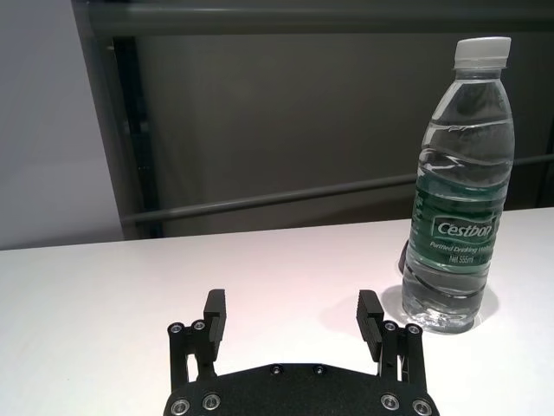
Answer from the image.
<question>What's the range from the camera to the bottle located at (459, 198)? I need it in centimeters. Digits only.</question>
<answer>23.8</answer>
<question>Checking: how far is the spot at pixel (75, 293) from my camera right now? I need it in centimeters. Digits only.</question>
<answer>35.8</answer>
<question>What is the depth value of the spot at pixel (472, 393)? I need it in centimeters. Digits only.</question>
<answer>23.0</answer>
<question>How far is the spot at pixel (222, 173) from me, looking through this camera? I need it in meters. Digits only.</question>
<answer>0.898</answer>
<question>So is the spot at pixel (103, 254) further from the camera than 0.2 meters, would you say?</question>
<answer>Yes.</answer>
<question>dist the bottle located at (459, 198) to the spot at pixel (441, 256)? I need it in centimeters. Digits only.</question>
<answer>4.7</answer>
